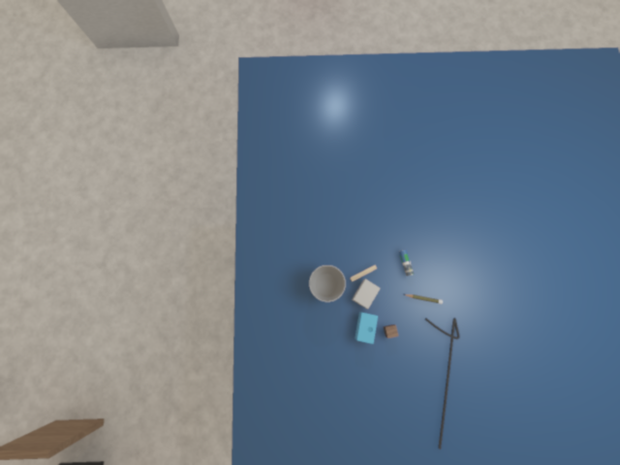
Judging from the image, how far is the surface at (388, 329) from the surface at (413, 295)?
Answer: 4.5 in
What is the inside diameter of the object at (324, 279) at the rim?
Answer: 3.5 in
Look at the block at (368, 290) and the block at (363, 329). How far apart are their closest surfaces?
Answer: 0.5 in
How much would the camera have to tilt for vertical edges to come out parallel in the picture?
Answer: 78 deg
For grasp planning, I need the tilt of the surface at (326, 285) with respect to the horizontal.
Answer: 0 deg
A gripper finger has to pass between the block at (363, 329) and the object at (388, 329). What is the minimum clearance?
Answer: 1.0 in
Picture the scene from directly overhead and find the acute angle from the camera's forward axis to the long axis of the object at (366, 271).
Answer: 63 deg
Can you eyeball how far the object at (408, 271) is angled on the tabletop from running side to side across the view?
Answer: 76 deg
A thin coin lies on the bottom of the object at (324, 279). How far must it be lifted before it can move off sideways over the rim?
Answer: 2.6 in
